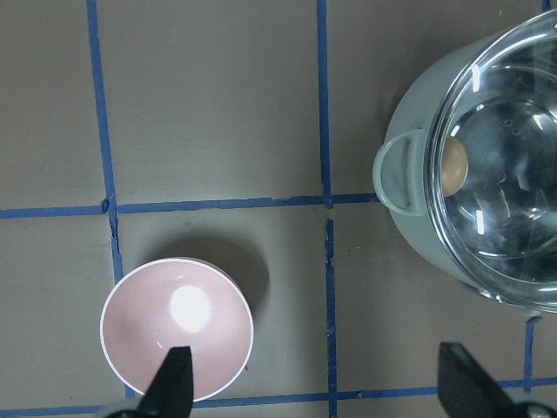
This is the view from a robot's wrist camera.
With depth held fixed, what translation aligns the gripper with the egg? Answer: That's 5.9 inches right and 3.2 inches up.
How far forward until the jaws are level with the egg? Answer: That'd be 9.0 inches.
